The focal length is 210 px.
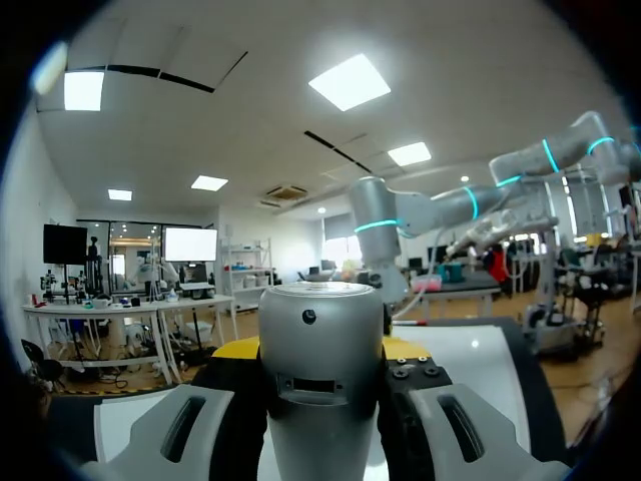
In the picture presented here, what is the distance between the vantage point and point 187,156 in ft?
7.80

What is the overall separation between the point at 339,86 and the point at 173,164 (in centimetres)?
263.1

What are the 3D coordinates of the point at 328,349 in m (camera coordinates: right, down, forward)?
(0.001, 0.036, 0.069)

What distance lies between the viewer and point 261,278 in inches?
198.28

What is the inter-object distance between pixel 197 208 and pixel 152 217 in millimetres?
1401

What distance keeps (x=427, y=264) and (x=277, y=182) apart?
3883mm

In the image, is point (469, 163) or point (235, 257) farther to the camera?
point (235, 257)

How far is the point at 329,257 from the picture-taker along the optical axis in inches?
243.56

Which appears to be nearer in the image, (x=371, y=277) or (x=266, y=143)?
(x=371, y=277)

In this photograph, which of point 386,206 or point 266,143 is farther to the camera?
point 266,143

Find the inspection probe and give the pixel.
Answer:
(321, 376)

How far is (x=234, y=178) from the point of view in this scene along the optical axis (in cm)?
344.5

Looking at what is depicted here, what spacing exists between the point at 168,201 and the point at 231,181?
188.9 centimetres

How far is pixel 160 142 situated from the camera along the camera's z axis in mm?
1856

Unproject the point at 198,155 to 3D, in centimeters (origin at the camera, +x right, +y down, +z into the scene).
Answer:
(-181.8, -132.3, 244.7)

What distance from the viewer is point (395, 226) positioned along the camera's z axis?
44.9 centimetres

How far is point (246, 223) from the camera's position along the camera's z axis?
5160mm

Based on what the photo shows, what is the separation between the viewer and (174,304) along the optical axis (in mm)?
1497
